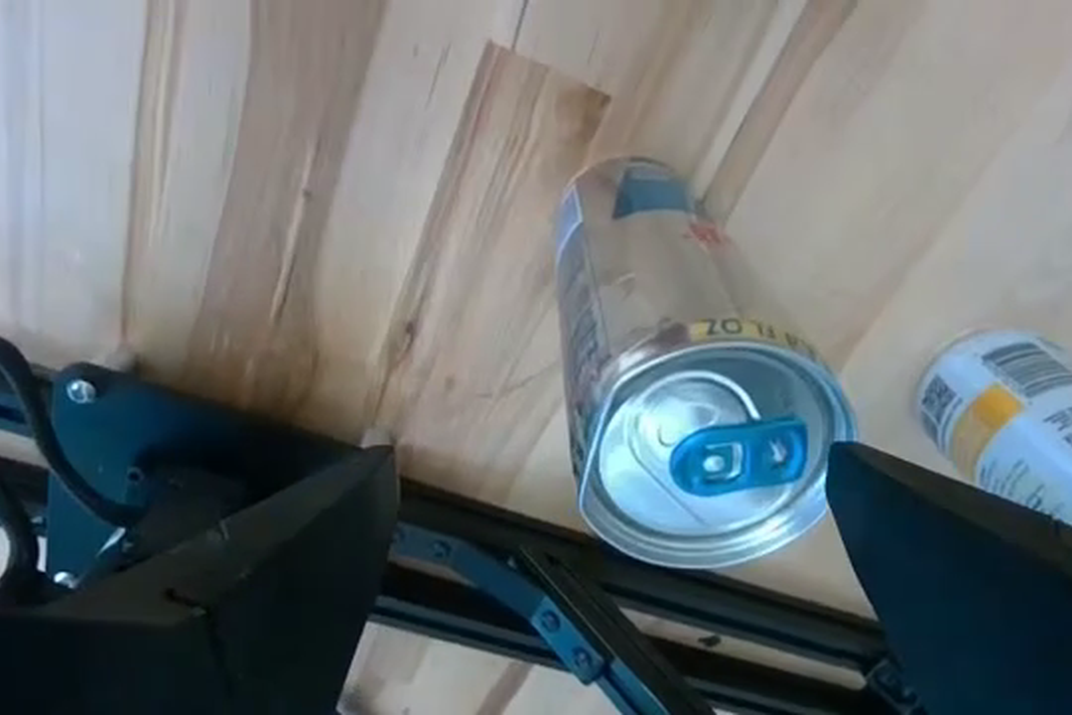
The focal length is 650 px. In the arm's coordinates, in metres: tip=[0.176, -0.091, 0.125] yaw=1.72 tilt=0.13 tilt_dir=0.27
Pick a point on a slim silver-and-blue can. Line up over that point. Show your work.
Slim silver-and-blue can: pixel (703, 429)
Where the gripper would land: (615, 450)
Gap right in the image ≈ 0.016 m
Gap up in the image ≈ 0.004 m
Image right, in the arm's axes = (cos(yaw), sin(yaw)) = (cos(1.72), sin(1.72)) = (-0.149, 0.989)
Image up, in the arm's axes = (-sin(yaw), cos(yaw)) = (-0.989, -0.149)
Move = gap right * image right + gap up * image up = 0.016 * (-0.149, 0.989) + 0.004 * (-0.989, -0.149) = (-0.006, 0.015) m
Goal = tip + move = (0.176, -0.091) + (-0.006, 0.015) = (0.170, -0.076) m
Length of the move = sqrt((-0.006)^2 + 0.015^2) = 0.016 m
Lined up before moving (within 0.02 m)? 0.016 < 0.02, so yes
